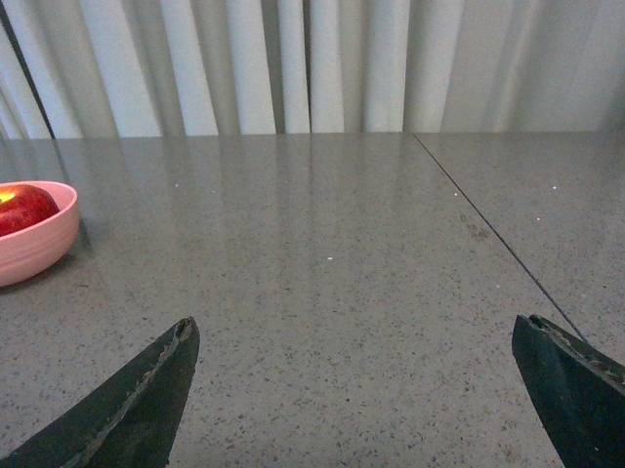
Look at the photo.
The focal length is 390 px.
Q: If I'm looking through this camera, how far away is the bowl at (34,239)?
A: 0.296 metres
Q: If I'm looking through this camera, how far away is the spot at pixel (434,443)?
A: 0.203 metres
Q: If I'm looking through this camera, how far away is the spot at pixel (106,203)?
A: 0.472 metres
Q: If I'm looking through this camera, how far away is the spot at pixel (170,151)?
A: 0.644 metres
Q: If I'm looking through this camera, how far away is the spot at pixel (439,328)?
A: 0.278 metres
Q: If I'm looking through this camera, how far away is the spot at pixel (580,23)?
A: 0.659 metres
